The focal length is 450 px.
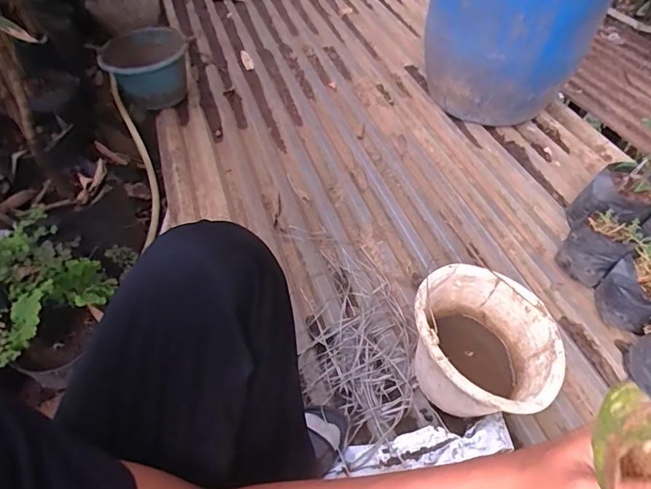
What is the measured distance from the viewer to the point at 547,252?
3.420ft

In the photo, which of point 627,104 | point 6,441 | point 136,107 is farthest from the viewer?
point 627,104

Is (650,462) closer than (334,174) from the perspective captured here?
Yes

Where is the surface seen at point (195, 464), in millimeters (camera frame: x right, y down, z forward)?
(-108, 184, 374)

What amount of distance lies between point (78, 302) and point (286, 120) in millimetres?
802

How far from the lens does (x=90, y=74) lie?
130.7 centimetres

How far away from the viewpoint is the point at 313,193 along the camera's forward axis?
1143 mm

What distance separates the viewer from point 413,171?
1203mm

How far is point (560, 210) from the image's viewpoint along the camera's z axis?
44.34 inches

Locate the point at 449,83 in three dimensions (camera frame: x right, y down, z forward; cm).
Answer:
(36.6, -47.4, 132.0)

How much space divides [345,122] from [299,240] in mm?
459

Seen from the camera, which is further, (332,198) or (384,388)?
(332,198)

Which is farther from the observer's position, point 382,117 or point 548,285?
point 382,117

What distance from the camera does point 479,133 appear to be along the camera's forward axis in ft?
4.466

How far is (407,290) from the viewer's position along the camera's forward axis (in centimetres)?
94.5

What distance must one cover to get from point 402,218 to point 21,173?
2.925 ft

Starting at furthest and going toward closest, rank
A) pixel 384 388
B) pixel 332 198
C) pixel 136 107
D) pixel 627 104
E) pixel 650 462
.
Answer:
pixel 627 104
pixel 136 107
pixel 332 198
pixel 384 388
pixel 650 462

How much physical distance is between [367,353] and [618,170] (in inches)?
28.28

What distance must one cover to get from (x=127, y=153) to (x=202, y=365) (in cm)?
110.3

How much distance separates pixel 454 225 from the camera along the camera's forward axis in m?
1.084

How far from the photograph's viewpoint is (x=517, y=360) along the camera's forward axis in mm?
764

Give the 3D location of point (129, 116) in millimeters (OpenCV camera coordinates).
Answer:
(-554, -362, 1266)

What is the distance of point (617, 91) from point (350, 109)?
90.5 cm
